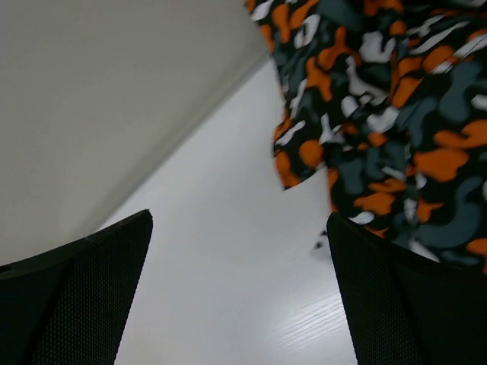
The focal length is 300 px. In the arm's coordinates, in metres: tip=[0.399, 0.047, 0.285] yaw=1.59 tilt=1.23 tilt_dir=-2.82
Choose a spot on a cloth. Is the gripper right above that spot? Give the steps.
Cloth: at (383, 77)
Going straight down, the gripper lands at: (392, 239)
Offset right in the image ~ 0.037 m, ignoring height (the point only appears left of the landing spot because of the viewpoint)
Offset up in the image ~ 0.151 m
Image right, in the arm's axes = (cos(yaw), sin(yaw)) = (cos(1.59), sin(1.59)) = (-0.019, 1.000)
Image up, in the arm's axes = (-sin(yaw), cos(yaw)) = (-1.000, -0.019)
Move = offset right * image right + offset up * image up = 0.037 * (-0.019, 1.000) + 0.151 * (-1.000, -0.019) = (-0.152, 0.034) m
New position = tip + move = (0.399, 0.047) + (-0.152, 0.034) = (0.247, 0.081) m
Distance to move = sqrt((-0.152)**2 + 0.034**2) = 0.156 m
Lined up (within 0.02 m)? 0.156 >= 0.02, so no
